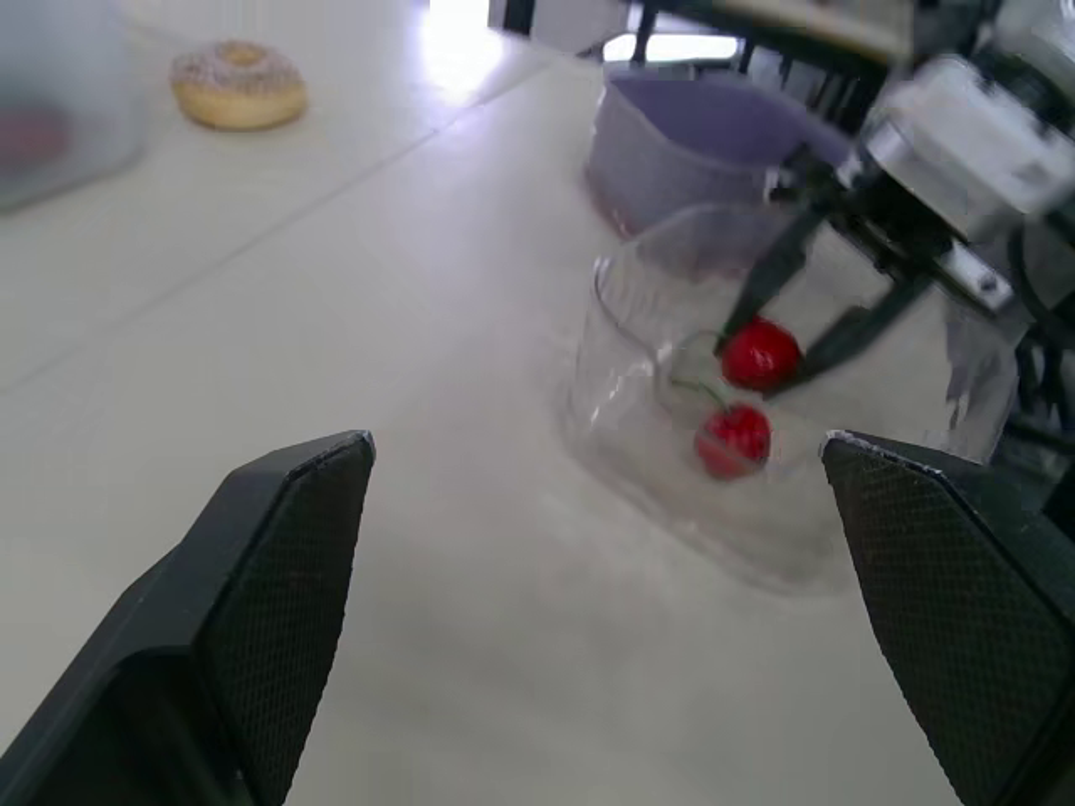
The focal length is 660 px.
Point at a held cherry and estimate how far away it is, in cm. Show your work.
Pixel: (760, 353)
Endpoints: (734, 384), (787, 332)
Apparent size = sqrt((787 - 734)^2 + (384 - 332)^2) = 74 px
Actual size ≈ 3.1 cm
Depth = focal length * actual size / apparent size = 660 * 3.1 / 74 = 27.6 cm
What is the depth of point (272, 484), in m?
0.072
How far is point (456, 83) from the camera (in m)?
0.573
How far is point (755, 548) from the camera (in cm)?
26.3
